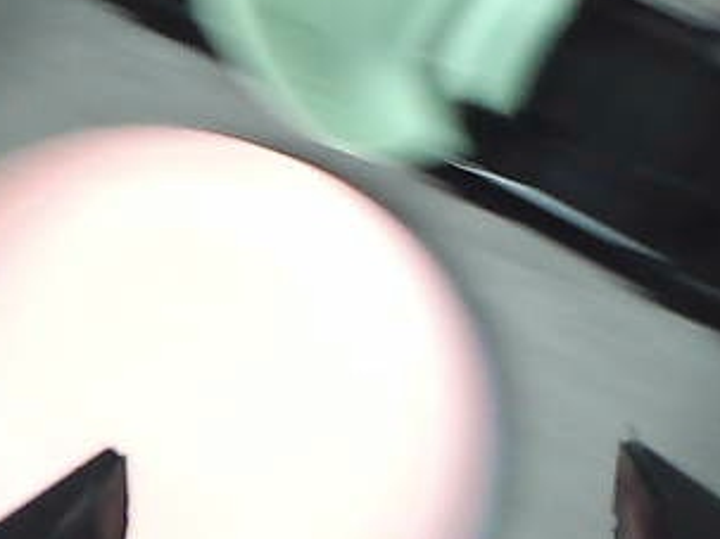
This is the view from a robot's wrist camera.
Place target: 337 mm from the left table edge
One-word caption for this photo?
Closeup
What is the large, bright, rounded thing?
A pale pink round object, possibly a plate
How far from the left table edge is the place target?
The place target is 337 mm from the left table edge.
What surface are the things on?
A plain gray surface
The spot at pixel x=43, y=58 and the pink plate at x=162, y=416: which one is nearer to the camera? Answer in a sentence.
It looks like the pink plate at x=162, y=416 is nearer.
